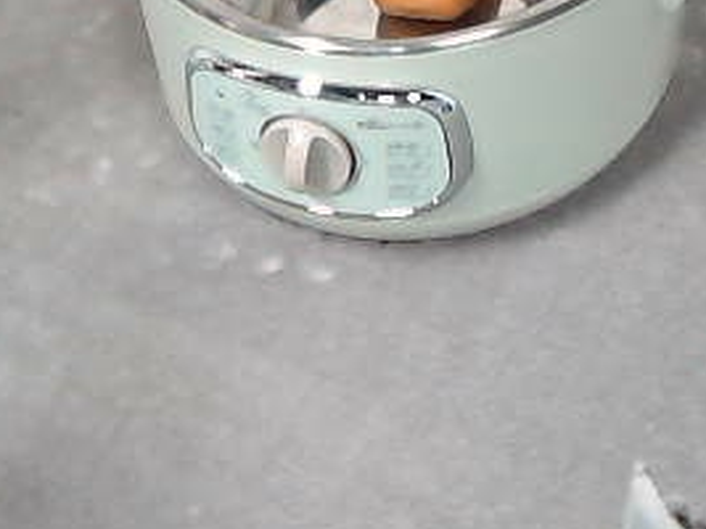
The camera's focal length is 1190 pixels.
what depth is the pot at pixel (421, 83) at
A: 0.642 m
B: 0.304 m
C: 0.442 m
C
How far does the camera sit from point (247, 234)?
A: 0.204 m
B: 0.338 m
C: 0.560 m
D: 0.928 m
C
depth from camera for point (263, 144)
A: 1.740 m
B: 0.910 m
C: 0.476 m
C
